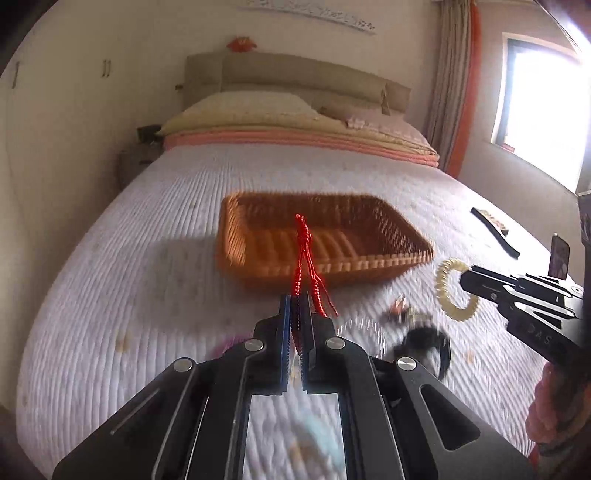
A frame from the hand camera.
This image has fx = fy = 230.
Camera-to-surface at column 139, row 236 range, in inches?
Around 13.0 inches
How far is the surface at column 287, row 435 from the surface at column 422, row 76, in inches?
Around 105.6 inches
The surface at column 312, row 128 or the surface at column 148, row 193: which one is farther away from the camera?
The surface at column 312, row 128
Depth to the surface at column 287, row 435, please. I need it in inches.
Around 5.5 inches
